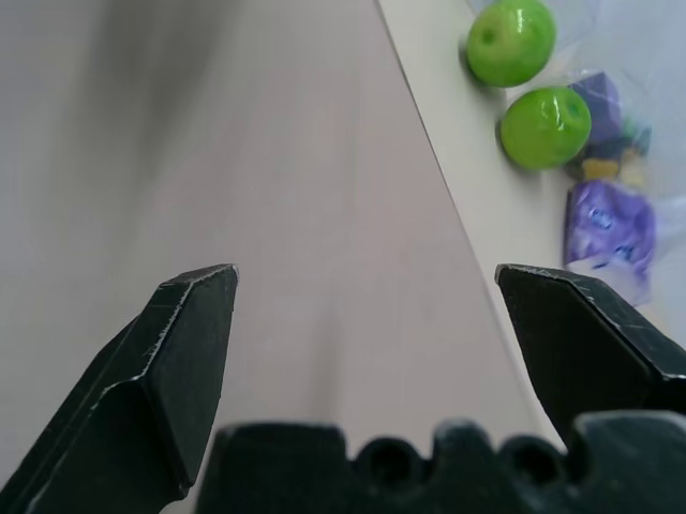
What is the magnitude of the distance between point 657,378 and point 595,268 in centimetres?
41.5

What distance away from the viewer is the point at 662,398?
5.7 cm

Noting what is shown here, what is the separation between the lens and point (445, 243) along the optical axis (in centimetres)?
30.8

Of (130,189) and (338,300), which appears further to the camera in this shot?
(338,300)

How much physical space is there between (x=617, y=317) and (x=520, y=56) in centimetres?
36.7

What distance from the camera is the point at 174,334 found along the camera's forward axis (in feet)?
0.210

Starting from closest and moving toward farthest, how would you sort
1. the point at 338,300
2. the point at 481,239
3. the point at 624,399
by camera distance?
the point at 624,399 < the point at 338,300 < the point at 481,239

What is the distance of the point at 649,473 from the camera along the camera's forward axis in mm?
45

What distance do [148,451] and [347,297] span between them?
6.88 inches

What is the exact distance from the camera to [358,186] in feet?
0.865

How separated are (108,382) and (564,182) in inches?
20.65

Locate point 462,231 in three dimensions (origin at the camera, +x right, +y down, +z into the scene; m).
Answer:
(0.097, -0.019, 0.328)

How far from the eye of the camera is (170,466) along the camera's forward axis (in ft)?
0.212

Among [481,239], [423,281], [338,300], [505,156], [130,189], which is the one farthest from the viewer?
[505,156]

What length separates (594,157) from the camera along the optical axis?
0.451m

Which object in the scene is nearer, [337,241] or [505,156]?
[337,241]

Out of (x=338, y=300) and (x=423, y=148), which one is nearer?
(x=338, y=300)

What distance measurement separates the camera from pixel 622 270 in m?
0.409

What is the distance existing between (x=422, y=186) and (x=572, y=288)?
0.246 meters

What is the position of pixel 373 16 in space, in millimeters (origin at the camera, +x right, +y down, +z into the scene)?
(28, -189, 331)

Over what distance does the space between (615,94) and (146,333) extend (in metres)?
0.490

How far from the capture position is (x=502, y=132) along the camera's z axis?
397 millimetres

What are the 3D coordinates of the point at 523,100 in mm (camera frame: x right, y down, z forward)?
(170, -143, 383)
